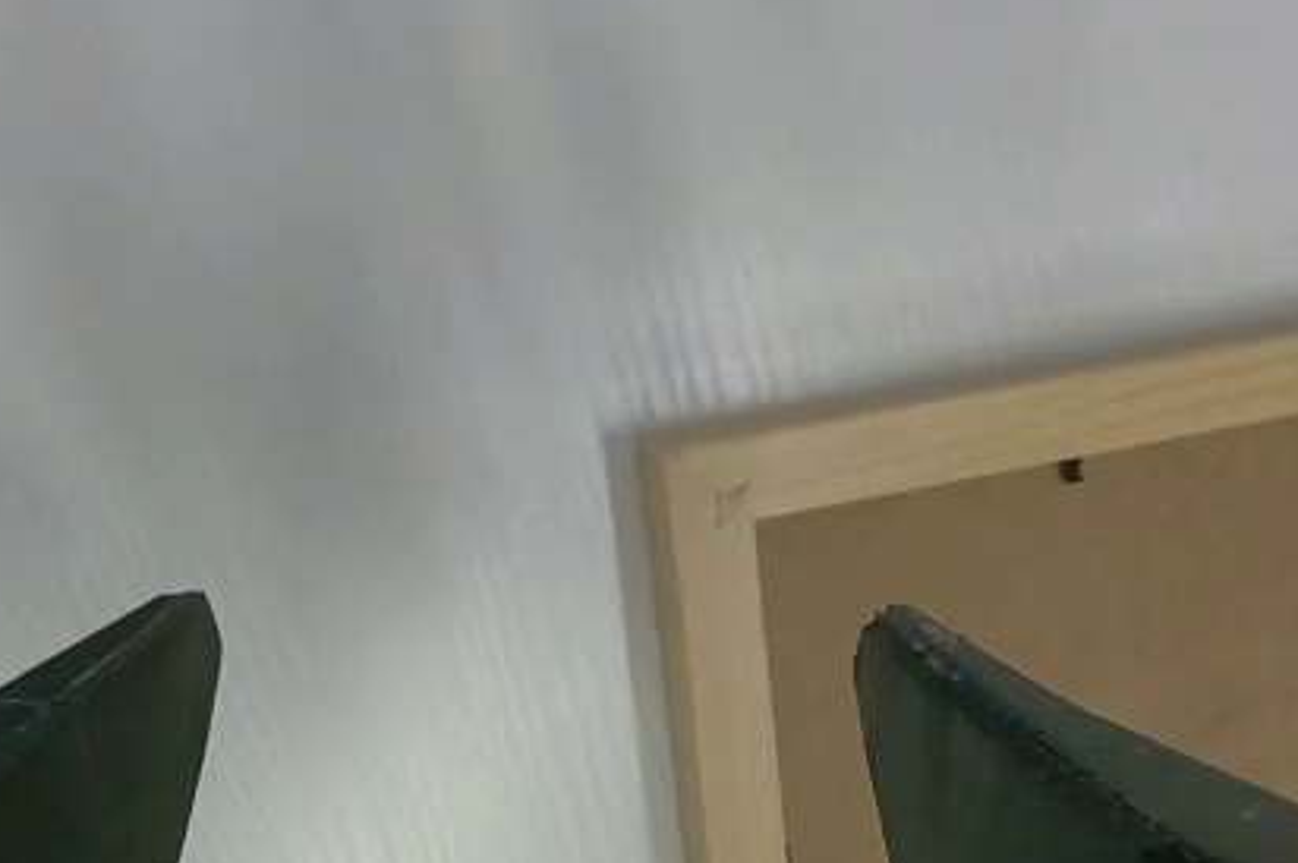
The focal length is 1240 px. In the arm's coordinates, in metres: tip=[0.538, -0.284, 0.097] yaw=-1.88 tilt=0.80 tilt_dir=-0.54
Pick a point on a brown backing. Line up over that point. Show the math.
Brown backing: at (1277, 596)
Spot straight below the gripper: (447, 555)
Offset right in the image ~ 0.166 m
Offset up in the image ~ -0.015 m
Image right, in the arm's axes = (cos(yaw), sin(yaw)) = (cos(-1.88), sin(-1.88)) = (-0.304, -0.953)
Image up, in the arm's axes = (-sin(yaw), cos(yaw)) = (0.953, -0.304)
Move = offset right * image right + offset up * image up = 0.166 * (-0.304, -0.953) + (-0.015) * (0.953, -0.304) = (-0.065, -0.154) m
Target = tip + move = (0.538, -0.284) + (-0.065, -0.154) = (0.473, -0.438) m
Length of the move = sqrt((-0.065)**2 + (-0.154)**2) = 0.167 m
Lined up to begin with (within 0.02 m)? 0.167 >= 0.02, so no
